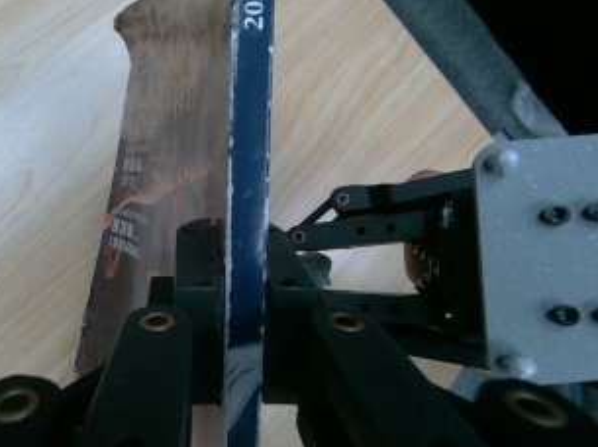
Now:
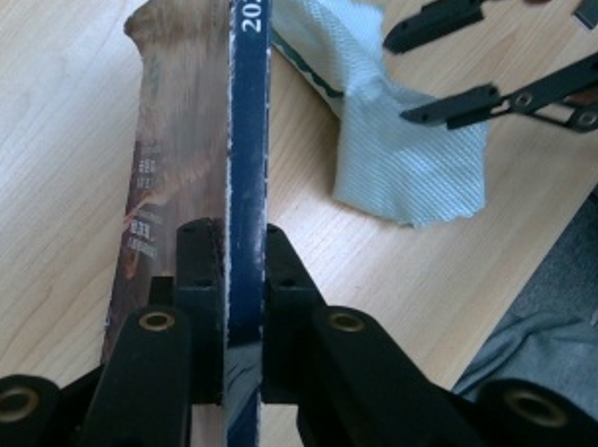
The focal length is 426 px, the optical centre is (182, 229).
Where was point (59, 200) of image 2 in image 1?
[7, 306]
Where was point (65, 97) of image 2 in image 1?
[27, 208]
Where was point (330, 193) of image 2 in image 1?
hidden
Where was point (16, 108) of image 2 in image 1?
out of view
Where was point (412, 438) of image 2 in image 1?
on the gripper
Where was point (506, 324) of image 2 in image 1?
hidden
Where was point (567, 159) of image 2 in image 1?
hidden
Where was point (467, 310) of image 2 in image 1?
hidden
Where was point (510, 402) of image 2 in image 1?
on the gripper
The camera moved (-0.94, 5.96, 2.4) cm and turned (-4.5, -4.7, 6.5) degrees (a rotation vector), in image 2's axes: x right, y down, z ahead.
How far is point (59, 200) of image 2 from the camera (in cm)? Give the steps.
In image 1: (7, 306)
Lens distortion: small
Corrected for the turn = (7, 306) rotated by (4.5, 4.7, -6.5) degrees = (56, 287)
Shift in y = 287 - 200 = 87 px
Pixels from centre = 287 - 229 = 58 px
Depth = (focal length · move down - pixels from centre · move ahead) / shift = (426 · 5.96 - 58 · 2.4) / 87 = (2538.96 - 139.2) / 87 = 2399.76 / 87 = 27.6 cm
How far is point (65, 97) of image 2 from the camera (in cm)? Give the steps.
In image 1: (27, 208)
Lens distortion: small
Corrected for the turn = (27, 208) rotated by (4.5, 4.7, -6.5) degrees = (62, 191)
Shift in y = 191 - 97 = 94 px
Pixels from centre = 191 - 229 = -38 px
Depth = (focal length · move down - pixels from centre · move ahead) / shift = (426 · 5.96 - (-38) · 2.4) / 94 = (2538.96 - (-91.2)) / 94 = 2630.16 / 94 = 28.0 cm
